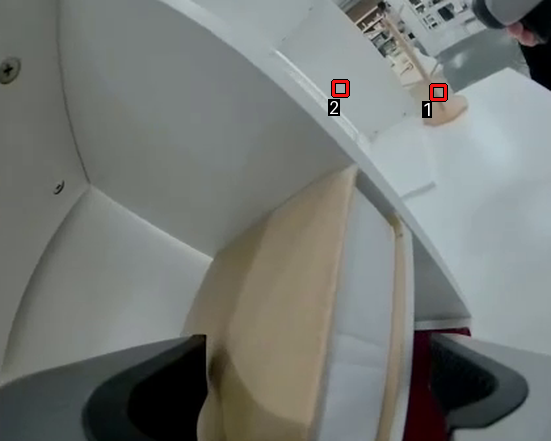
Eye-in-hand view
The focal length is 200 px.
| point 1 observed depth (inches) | 16.6 |
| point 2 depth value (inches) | 23.6 |
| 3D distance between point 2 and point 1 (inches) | 12.5 |
